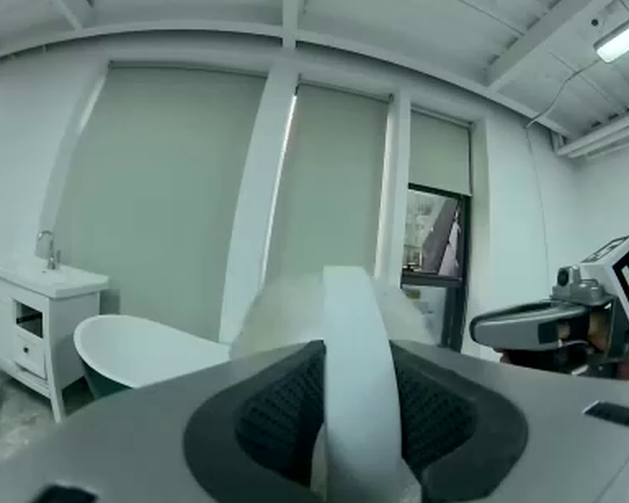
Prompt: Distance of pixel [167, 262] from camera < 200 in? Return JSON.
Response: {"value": true}

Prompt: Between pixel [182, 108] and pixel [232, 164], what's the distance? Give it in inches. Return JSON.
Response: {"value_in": 25.4}

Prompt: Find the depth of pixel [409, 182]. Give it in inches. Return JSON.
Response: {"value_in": 71.5}

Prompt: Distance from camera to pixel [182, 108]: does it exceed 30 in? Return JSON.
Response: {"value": true}

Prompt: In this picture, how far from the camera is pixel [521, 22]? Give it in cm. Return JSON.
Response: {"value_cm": 93.1}

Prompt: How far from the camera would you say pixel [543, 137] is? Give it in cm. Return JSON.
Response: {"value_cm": 182.2}

